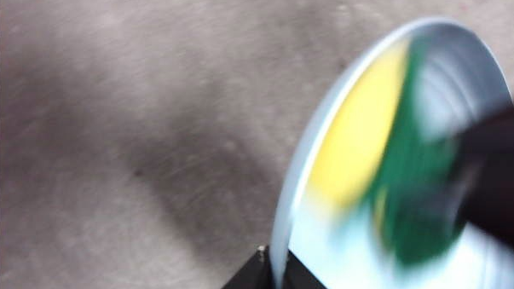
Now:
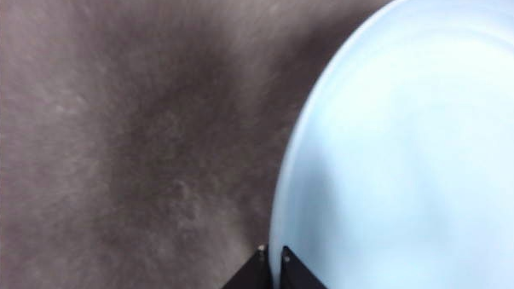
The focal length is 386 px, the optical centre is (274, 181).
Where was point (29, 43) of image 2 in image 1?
out of view
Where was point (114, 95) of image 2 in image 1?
out of view
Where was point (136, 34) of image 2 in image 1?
out of view
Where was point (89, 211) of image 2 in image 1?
out of view
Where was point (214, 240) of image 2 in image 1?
out of view
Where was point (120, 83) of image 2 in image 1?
out of view
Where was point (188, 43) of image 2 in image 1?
out of view
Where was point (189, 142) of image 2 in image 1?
out of view
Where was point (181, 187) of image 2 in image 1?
out of view
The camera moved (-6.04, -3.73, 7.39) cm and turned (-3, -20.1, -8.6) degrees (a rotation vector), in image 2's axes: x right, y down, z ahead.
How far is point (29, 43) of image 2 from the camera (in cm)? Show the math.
Match in image 1: out of view, so can't triangulate
Depth ~ 18.5 cm
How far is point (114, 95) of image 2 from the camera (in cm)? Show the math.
Match in image 1: out of view, so can't triangulate
Depth ~ 18.5 cm
